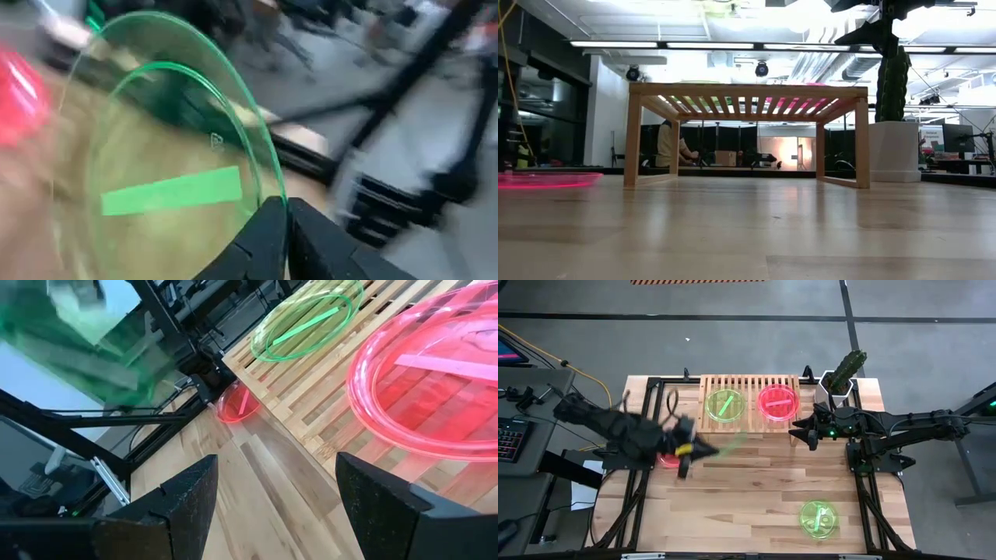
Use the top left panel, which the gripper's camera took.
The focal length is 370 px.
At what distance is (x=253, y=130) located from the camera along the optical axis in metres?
0.154

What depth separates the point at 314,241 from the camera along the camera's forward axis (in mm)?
74

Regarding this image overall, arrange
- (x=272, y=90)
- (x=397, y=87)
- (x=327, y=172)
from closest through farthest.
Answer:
(x=397, y=87) < (x=327, y=172) < (x=272, y=90)

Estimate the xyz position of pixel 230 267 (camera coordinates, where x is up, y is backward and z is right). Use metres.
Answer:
(-0.022, -0.064, -0.003)

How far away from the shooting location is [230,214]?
0.509ft

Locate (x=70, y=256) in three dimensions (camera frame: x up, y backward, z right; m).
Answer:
(-0.064, -0.200, -0.098)

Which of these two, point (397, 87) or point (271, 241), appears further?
point (397, 87)

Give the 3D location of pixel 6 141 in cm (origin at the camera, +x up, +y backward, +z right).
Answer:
(-0.1, -33.6, -22.2)

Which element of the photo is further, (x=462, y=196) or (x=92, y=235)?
(x=462, y=196)

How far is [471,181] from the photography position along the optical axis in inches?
29.81

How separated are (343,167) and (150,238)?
25.61 inches

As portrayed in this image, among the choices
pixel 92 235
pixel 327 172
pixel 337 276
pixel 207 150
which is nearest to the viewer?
pixel 337 276

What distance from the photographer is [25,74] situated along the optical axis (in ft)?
1.248

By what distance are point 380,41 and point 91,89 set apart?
466.9cm

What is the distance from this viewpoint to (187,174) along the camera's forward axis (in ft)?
0.554

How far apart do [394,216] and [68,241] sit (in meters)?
0.779

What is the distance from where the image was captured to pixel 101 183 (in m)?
0.195

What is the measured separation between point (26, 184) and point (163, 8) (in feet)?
0.670

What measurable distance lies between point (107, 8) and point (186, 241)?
0.317 meters

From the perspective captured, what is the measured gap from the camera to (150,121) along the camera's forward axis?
7.18 inches

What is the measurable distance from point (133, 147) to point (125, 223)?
3.8cm

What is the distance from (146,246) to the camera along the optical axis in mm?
174

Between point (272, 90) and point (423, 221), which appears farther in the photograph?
point (272, 90)
